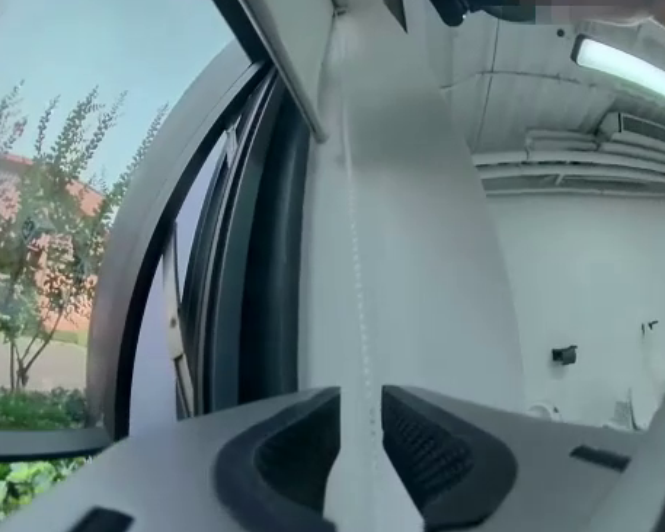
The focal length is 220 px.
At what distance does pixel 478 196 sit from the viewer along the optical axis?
0.704 ft

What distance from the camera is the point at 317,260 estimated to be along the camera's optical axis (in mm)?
260

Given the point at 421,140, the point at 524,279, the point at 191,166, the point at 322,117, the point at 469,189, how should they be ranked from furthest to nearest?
the point at 524,279 → the point at 322,117 → the point at 191,166 → the point at 421,140 → the point at 469,189

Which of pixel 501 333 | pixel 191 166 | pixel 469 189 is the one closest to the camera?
pixel 501 333

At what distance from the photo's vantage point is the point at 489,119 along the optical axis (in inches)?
50.78

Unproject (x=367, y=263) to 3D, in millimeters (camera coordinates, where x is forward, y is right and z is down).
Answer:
(237, 38, -3)

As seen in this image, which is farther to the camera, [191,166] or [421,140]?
[191,166]

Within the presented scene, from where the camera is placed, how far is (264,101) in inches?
11.51

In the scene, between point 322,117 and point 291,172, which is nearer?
point 291,172

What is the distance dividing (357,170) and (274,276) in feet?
0.58

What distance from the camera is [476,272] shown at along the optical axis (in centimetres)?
19.0

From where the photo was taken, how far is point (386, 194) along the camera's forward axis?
25.8cm

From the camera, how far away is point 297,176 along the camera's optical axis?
288mm

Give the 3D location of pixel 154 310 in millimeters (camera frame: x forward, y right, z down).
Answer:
(270, -255, 59)

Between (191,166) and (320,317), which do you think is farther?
(191,166)

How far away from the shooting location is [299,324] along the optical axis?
0.787 feet

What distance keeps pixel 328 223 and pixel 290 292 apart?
0.10 m

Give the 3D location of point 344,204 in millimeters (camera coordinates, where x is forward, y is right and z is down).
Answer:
(275, 14, -79)

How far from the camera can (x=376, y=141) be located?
293 mm

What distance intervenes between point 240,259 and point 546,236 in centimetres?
238.6

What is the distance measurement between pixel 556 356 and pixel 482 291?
1961 mm

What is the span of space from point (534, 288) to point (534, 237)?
0.49 metres

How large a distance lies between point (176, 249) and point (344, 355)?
26.1cm
